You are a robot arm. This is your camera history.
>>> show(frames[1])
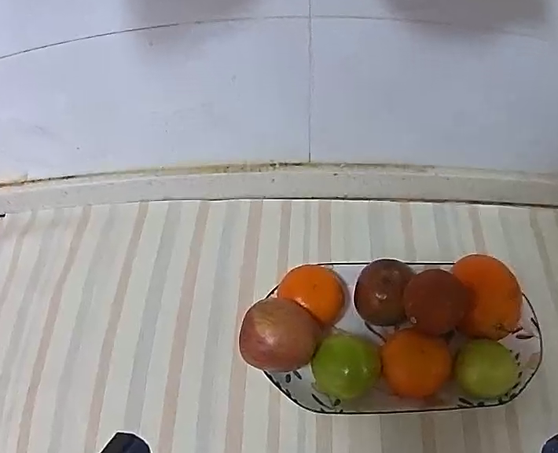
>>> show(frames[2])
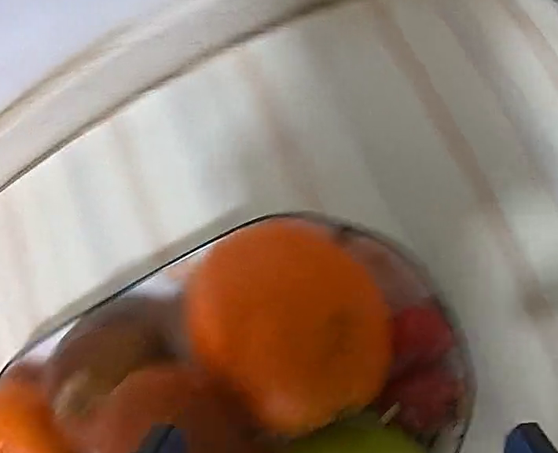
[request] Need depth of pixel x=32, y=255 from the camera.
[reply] 27.5 cm.
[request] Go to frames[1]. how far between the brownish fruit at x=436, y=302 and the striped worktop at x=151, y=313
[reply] 29.0 cm.
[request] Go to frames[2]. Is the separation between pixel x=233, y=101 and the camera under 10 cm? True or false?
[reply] False.
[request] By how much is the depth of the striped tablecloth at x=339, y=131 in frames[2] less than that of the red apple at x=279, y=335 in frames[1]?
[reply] 12.0 cm.
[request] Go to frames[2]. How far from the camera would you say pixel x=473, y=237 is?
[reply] 23.1 cm.
